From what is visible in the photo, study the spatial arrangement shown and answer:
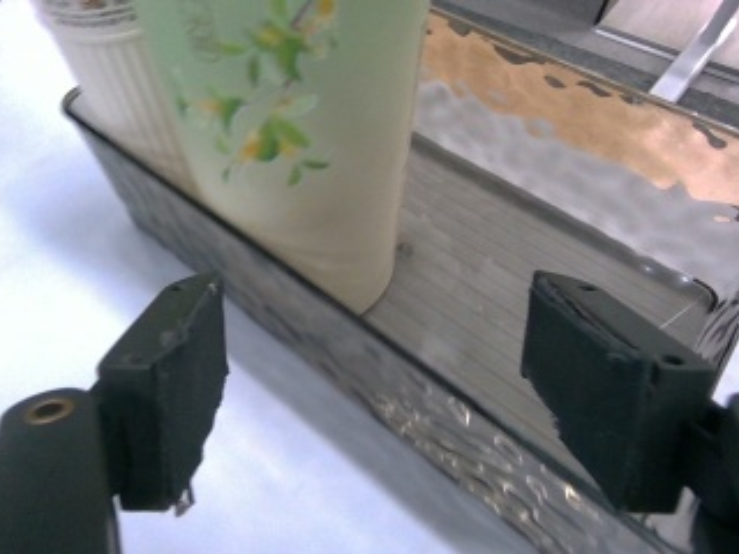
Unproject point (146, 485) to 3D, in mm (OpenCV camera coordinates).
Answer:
(-31, 29, 68)

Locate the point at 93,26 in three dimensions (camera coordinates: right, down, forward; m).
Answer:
(-0.084, -0.077, 0.146)

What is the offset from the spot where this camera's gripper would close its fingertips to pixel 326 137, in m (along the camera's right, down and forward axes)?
(-0.011, -0.042, 0.016)

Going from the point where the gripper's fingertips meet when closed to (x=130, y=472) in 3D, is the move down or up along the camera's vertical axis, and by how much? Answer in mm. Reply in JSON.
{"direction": "down", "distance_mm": 21}

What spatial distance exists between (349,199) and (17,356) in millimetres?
178

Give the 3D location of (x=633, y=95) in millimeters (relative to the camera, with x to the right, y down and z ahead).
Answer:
(105, -73, 208)

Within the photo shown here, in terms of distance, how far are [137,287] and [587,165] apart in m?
0.22

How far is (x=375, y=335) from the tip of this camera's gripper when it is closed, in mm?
34

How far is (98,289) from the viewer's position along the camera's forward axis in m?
0.24

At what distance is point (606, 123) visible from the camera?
222 millimetres

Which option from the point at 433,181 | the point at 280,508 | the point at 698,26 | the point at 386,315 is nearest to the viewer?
the point at 280,508

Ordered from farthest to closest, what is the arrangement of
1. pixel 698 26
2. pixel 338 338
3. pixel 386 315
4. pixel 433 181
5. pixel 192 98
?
pixel 698 26
pixel 433 181
pixel 386 315
pixel 338 338
pixel 192 98

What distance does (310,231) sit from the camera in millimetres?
160

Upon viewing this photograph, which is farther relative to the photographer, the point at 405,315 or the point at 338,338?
the point at 405,315

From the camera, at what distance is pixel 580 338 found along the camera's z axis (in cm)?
8.5

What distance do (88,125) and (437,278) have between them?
16.5 cm

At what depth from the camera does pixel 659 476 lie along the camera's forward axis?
0.247 feet

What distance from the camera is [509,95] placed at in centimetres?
24.2

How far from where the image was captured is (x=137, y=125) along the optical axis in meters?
0.18

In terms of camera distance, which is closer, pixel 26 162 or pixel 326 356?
pixel 326 356

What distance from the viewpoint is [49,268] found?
24.2 centimetres

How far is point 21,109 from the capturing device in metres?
0.30

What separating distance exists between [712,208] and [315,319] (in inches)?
6.91

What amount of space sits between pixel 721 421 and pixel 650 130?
180 millimetres

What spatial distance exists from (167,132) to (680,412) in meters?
0.18

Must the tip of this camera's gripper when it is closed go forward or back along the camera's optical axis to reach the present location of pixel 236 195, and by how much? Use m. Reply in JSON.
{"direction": "forward", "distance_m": 0.037}

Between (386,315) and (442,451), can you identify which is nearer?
(442,451)
